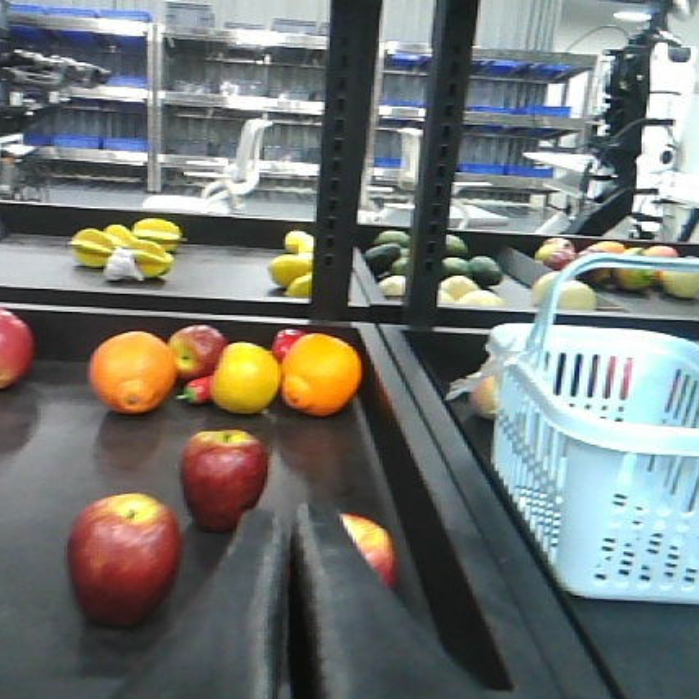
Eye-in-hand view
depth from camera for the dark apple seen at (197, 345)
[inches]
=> About 38.4 inches.
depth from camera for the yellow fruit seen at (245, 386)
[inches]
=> About 35.1 inches.
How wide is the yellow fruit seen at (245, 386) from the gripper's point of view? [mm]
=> About 72 millimeters.
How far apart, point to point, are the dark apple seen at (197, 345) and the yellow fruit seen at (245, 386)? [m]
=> About 0.114 meters.
